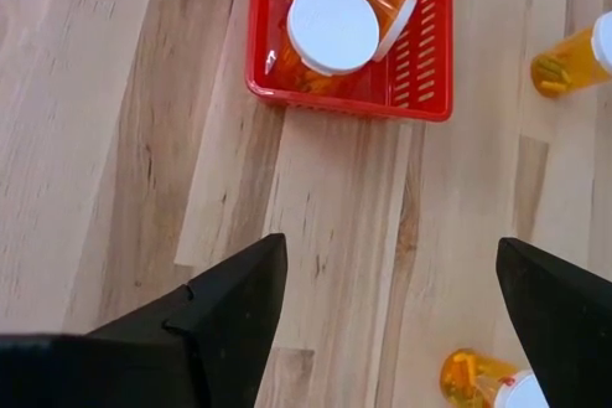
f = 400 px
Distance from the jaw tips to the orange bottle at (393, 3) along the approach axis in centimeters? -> 15.9
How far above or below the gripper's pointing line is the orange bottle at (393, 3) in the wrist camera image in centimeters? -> 7.7 up
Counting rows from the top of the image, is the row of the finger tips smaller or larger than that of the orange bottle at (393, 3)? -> larger
